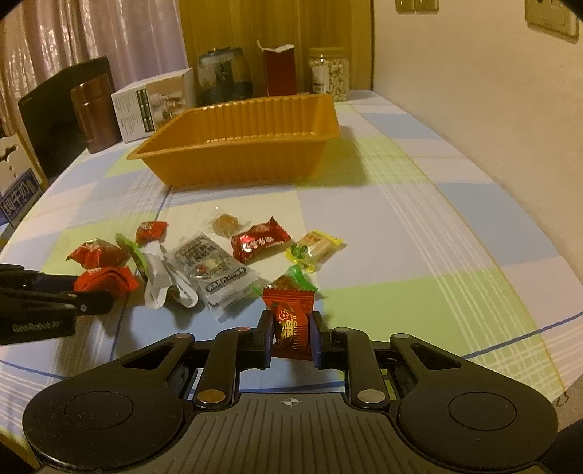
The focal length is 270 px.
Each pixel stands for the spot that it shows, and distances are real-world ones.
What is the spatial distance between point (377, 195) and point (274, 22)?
0.595 m

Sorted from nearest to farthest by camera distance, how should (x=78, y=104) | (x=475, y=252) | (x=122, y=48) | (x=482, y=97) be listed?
1. (x=475, y=252)
2. (x=482, y=97)
3. (x=78, y=104)
4. (x=122, y=48)

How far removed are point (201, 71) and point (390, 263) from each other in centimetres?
59.4

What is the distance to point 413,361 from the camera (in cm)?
6.9

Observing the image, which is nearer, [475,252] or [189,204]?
[475,252]

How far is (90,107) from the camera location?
1.535 feet

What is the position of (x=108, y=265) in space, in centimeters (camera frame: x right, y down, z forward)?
(-18.7, 1.3, 23.5)

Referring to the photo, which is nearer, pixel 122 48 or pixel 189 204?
pixel 189 204

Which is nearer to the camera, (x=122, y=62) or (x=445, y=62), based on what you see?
(x=445, y=62)

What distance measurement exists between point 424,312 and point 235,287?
146 millimetres

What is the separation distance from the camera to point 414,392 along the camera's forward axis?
0.055m

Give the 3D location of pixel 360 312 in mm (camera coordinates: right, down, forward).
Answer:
(52, 45, 196)

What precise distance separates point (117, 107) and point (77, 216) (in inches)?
12.73

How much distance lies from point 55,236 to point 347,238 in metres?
0.423

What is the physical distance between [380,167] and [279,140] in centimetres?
15.4

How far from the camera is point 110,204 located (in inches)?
13.83

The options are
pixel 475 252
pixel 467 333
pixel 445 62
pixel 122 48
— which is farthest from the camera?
pixel 122 48

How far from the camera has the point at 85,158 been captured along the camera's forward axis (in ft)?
1.760

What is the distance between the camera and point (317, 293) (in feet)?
0.692

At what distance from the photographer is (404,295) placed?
20.2 centimetres

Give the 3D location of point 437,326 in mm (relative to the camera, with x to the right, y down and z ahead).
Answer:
(110, 55, 178)

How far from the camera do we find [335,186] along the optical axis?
31.8 centimetres

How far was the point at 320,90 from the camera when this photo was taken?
578 millimetres
